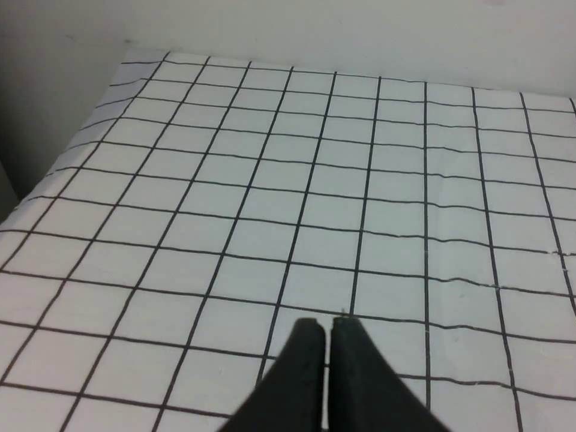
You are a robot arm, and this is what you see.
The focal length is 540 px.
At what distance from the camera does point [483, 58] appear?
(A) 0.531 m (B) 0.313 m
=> A
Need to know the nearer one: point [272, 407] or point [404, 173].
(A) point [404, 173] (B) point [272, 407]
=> B
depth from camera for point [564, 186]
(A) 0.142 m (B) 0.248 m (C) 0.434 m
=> C
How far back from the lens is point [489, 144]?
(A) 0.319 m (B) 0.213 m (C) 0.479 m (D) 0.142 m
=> C
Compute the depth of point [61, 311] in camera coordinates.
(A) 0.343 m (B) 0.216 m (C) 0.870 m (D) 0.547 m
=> A
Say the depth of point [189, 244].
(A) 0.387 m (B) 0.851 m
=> A
